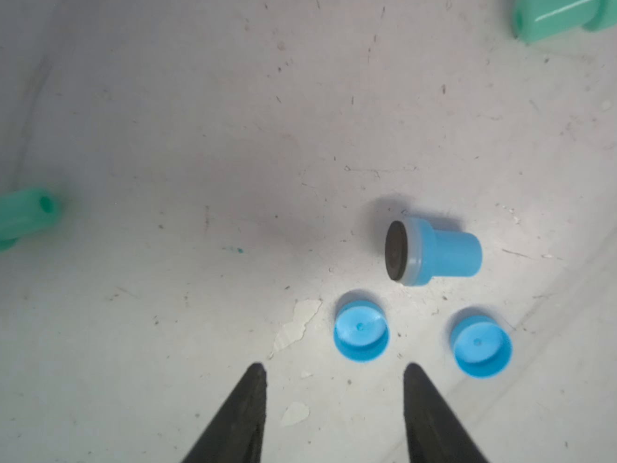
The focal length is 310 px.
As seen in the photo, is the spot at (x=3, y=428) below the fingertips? yes
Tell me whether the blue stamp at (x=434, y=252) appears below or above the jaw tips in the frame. above
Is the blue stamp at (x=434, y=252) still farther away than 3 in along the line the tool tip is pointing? no
